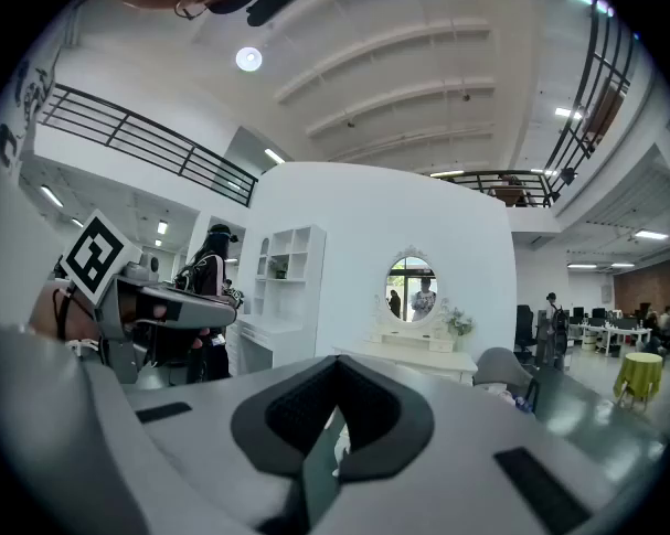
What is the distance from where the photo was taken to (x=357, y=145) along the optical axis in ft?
14.382

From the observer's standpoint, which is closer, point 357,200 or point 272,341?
point 272,341

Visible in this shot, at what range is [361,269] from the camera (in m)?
1.589

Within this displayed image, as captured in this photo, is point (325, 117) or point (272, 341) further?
point (325, 117)

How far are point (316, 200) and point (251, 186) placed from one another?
7.395ft

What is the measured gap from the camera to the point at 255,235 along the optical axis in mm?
2801

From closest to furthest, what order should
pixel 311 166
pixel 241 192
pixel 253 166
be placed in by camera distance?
pixel 311 166
pixel 241 192
pixel 253 166

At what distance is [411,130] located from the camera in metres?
3.590

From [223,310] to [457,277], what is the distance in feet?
4.754

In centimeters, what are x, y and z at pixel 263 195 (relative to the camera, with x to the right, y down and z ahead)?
(-141.2, -141.9, 300.5)

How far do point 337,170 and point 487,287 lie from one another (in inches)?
83.72

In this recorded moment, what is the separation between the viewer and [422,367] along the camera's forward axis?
2.650 ft

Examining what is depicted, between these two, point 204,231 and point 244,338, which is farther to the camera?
point 204,231

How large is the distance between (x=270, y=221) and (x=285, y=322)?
5.572 feet

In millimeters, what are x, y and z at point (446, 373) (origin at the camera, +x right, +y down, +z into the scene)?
(619, 587, 724)

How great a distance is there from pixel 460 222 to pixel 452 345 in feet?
3.243

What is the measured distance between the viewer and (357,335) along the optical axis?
58.33 inches

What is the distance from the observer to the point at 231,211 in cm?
293.7

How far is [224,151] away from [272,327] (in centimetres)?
389.7

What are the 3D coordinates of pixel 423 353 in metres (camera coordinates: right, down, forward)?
(0.614, 0.598, 0.998)

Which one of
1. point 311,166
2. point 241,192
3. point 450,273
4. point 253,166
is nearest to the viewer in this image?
point 450,273

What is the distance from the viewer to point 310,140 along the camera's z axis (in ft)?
14.651

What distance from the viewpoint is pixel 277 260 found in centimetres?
206.1
